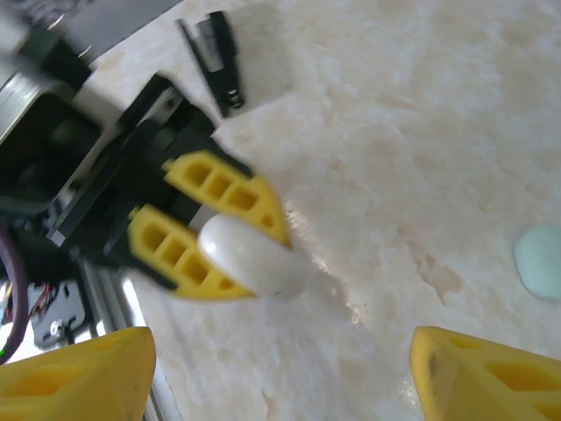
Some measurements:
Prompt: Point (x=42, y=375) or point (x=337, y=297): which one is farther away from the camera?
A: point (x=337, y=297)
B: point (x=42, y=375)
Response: A: point (x=337, y=297)

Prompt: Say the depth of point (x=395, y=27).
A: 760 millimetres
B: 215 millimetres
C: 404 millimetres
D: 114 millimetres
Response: C: 404 millimetres

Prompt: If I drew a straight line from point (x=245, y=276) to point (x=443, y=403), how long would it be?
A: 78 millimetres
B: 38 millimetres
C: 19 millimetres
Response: A: 78 millimetres

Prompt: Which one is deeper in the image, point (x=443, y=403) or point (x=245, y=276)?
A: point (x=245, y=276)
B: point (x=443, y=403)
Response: A: point (x=245, y=276)

